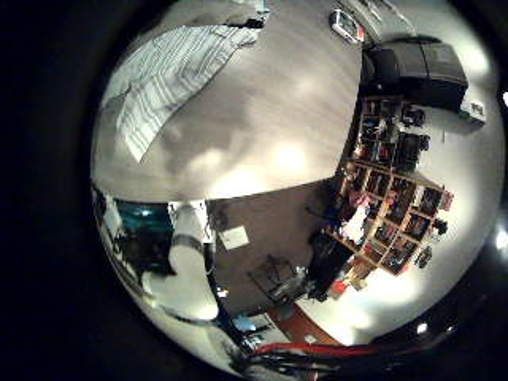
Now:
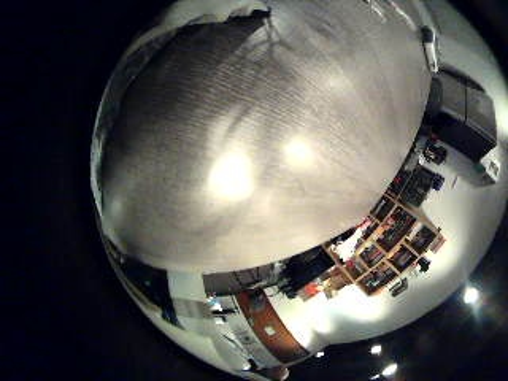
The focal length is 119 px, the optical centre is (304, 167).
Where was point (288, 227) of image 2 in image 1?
[245, 153]
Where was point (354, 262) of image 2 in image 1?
[371, 246]
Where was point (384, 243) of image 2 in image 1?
[394, 217]
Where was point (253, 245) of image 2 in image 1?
[228, 164]
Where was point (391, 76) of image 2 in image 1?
[281, 67]
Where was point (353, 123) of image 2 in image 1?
[260, 95]
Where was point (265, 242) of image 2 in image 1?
[235, 163]
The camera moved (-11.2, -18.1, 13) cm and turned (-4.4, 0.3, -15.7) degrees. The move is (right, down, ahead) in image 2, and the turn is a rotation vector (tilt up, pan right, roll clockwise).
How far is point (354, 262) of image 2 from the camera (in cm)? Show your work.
Match in image 1: (371, 246)
Lens distortion: too large to triangulate
Depth by eye ≈ 169.7 cm
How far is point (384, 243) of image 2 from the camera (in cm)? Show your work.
Match in image 1: (394, 217)
Lens distortion: too large to triangulate
Depth by eye ≈ 148.2 cm
